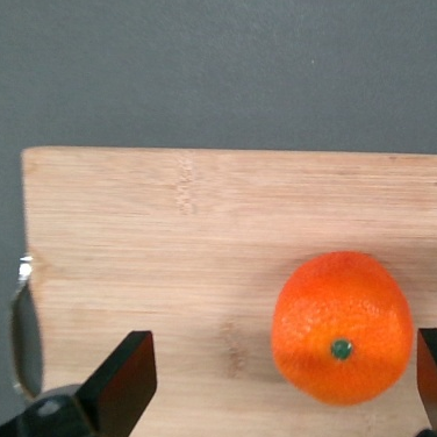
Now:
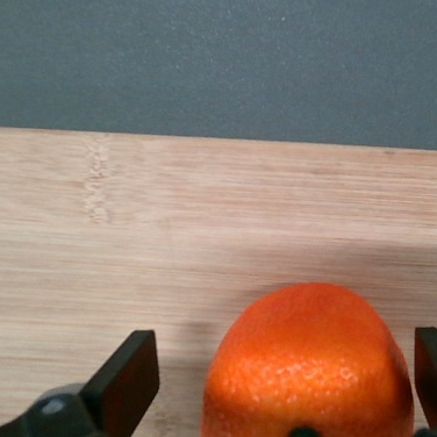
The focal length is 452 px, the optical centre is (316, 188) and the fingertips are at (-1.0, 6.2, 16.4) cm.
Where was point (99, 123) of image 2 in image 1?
[180, 142]
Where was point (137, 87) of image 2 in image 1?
[208, 115]
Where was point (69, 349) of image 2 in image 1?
[167, 304]
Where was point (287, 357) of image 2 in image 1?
[327, 295]
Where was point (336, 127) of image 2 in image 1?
[353, 139]
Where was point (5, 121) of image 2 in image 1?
[114, 142]
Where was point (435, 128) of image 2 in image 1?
[426, 137]
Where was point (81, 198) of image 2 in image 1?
[174, 196]
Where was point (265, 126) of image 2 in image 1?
[301, 139]
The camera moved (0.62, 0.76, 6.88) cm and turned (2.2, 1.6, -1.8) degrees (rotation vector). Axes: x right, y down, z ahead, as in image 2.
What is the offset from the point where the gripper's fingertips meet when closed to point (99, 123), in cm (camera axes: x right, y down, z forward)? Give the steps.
In image 1: (180, 142)
Lens distortion: small
Without the rotation = (180, 142) rotated by (-2.2, -1.6, 1.8) degrees = (168, 155)
Disparity in x = 168 − 99 = 69 px
Pixels from centre = 168 − 316 = -148 px
Depth = (focal length × move right − pixels from centre × move ahead) / disparity = (452 × 0.62 − (-148) × 6.88) / 69 = (280.24 − (-1018.24)) / 69 = 1298.48 / 69 = 18.8 cm
Right of the camera = (x − centre x) × depth / focal length = (99 − 316) × 18.8 / 452 = -9.0 cm
Down from the camera = (y − centre y) × depth / focal length = (123 − 188) × 18.8 / 452 = -2.7 cm
Offset = (right, down, depth) − fingertips = (-9.0, -2.7, 18.8) − (-1.0, 6.2, 16.4) = (-8.0, -8.9, 2.4) cm
Between the fingers? no
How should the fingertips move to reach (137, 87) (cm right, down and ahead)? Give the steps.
In image 1: (208, 115)
Lens distortion: small
Without the rotation = (208, 115) rotated by (-2.2, -1.6, 1.8) degrees = (197, 129)
Disparity in x = 197 − 137 = 60 px
Pixels from centre = 197 − 316 = -119 px
Depth = (focal length × move right − pixels from centre × move ahead) / disparity = (452 × 0.62 − (-119) × 6.88) / 60 = (280.24 − (-818.72)) / 60 = 1098.96 / 60 = 18.3 cm
Right of the camera = (x − centre x) × depth / focal length = (137 − 316) × 18.3 / 452 = -7.2 cm
Down from the camera = (y − centre y) × depth / focal length = (87 − 188) × 18.3 / 452 = -4.1 cm
Offset = (right, down, depth) − fingertips = (-7.2, -4.1, 18.3) − (-1.0, 6.2, 16.4) = (-6.2, -10.3, 1.9) cm
Between the fingers? no
